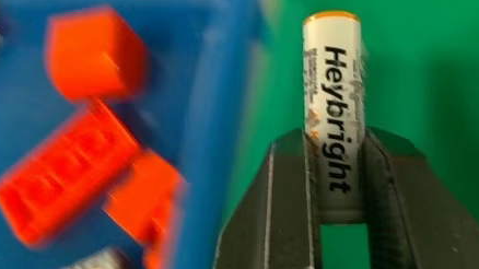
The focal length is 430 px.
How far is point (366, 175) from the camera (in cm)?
8.5
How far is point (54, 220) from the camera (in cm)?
18.8
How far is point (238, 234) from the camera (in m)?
0.063
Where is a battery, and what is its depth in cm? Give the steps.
Location: (334, 49)
Endpoints: (332, 11), (336, 222)
Apparent size = √((336 - 332)² + (222 - 11)²) = 211 px
Real size ≈ 4.8 cm
Distance from the camera = focal length × real size / apparent size = 430 × 4.8 / 211 = 9.8 cm
